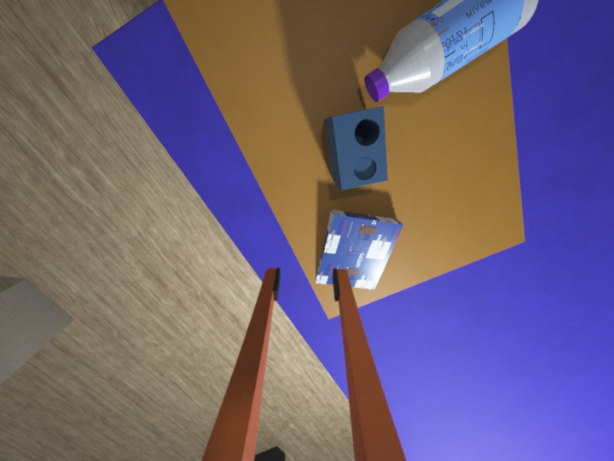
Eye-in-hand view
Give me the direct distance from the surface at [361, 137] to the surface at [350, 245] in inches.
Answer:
5.9 inches
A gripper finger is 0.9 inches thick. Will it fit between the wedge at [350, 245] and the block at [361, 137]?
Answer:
yep
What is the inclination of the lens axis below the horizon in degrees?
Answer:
68 deg
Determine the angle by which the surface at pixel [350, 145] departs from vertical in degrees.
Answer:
90 deg
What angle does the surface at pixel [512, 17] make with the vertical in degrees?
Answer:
60 deg
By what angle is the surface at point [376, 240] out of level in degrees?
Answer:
11 deg
